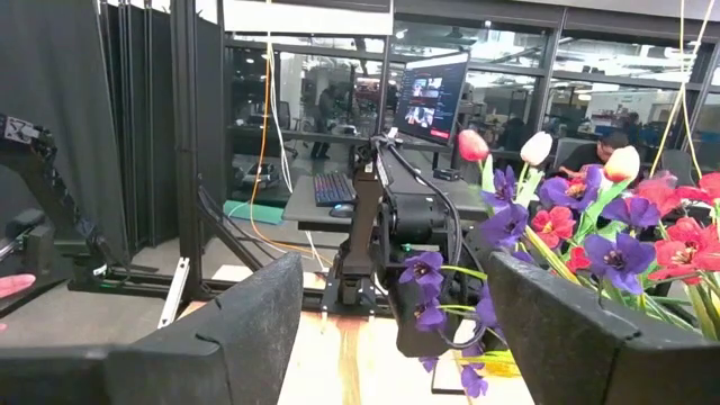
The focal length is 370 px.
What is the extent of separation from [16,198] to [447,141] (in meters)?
2.275

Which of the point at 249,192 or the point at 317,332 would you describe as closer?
the point at 317,332

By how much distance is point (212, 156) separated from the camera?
3210mm

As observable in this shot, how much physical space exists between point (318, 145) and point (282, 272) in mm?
3602

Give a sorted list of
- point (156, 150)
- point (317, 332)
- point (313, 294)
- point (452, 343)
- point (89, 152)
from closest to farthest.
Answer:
1. point (452, 343)
2. point (317, 332)
3. point (313, 294)
4. point (89, 152)
5. point (156, 150)

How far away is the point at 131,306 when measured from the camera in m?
0.834

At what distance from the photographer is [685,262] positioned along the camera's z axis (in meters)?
0.207

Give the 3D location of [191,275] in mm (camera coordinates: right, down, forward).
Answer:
(-391, 161, 808)

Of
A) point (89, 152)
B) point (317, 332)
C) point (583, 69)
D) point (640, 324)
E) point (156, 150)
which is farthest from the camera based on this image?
point (583, 69)

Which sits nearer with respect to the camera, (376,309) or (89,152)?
(376,309)

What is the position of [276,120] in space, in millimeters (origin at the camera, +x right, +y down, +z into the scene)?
(-882, -796, 3530)

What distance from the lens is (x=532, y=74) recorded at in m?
3.475

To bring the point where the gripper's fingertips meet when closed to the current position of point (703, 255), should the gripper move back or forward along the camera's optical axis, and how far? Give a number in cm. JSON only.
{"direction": "forward", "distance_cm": 9.7}

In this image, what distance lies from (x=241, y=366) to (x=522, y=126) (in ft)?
12.918

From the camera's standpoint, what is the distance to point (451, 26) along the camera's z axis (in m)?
3.368

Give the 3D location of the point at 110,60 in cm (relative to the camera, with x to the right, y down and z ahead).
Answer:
(-163.0, -90.7, 228.9)

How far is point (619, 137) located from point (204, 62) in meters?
3.339

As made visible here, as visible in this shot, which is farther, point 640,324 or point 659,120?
point 659,120

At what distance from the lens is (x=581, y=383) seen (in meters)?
0.068

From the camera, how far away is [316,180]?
5.451ft

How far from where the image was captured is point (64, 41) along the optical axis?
6.494 feet

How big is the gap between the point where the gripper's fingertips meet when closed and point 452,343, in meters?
0.276

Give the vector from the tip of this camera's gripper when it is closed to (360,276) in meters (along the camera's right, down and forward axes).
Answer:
(-0.025, 0.138, 0.672)

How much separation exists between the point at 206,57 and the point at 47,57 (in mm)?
1144

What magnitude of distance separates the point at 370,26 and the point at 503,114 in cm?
152.5

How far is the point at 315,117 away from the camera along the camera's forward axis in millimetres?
3568

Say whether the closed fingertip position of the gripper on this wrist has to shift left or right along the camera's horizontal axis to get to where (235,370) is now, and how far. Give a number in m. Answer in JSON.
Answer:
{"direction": "left", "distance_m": 0.033}
